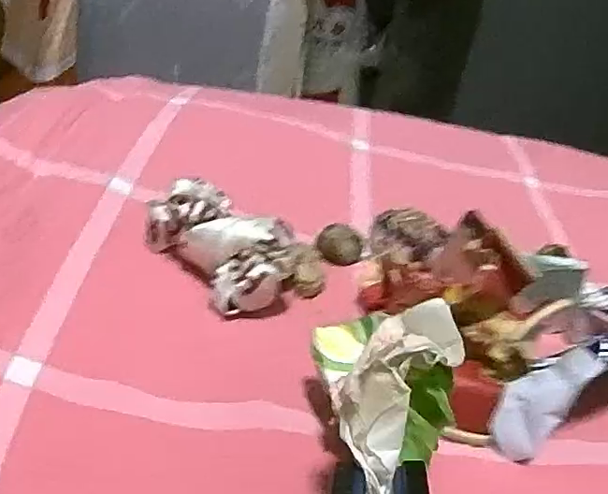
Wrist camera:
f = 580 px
Please compare the crumpled wrapper at pixel (392, 382) and the surface at (277, 467) and say which is nearer to the camera. Answer in JSON. Answer: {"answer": "crumpled wrapper at pixel (392, 382)"}
Check which of the surface at (224, 136) and the surface at (133, 463) is farther from the camera. Answer in JSON. Answer: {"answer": "surface at (224, 136)"}
the depth at the surface at (285, 374) in cm? Answer in JSON. Answer: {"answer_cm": 17.0}
How far is the surface at (224, 136) located from the crumpled wrapper at pixel (392, 382) in cm? Answer in JSON. Answer: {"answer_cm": 20.5}
Say which is more distant from the camera: the surface at (315, 88) or the surface at (36, 218). Answer in JSON. Answer: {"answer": "surface at (315, 88)"}
